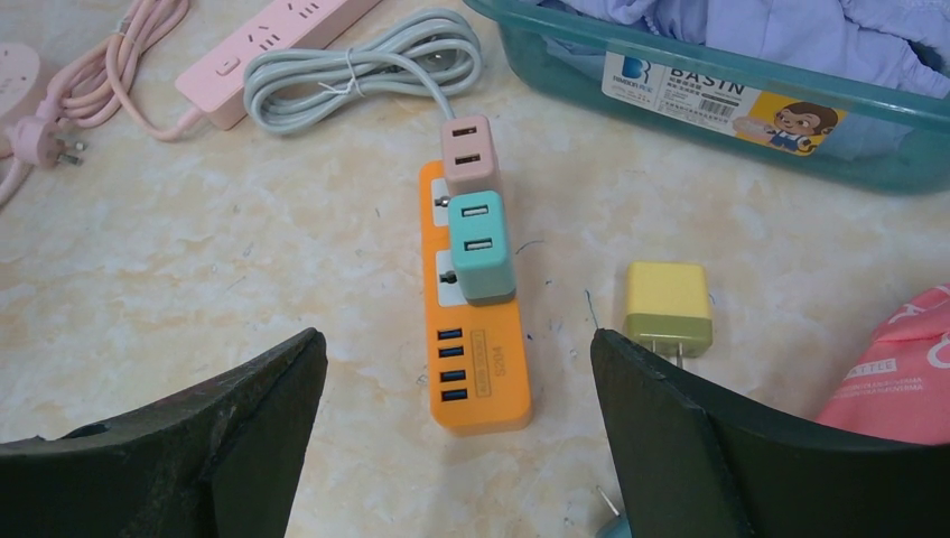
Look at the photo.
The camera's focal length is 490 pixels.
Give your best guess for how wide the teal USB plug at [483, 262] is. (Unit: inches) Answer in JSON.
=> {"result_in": 1.0}
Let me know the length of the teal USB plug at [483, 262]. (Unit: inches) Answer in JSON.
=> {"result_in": 2.2}
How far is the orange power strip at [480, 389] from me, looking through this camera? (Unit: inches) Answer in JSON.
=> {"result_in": 9.2}
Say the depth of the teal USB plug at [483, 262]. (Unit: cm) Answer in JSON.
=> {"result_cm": 21.1}
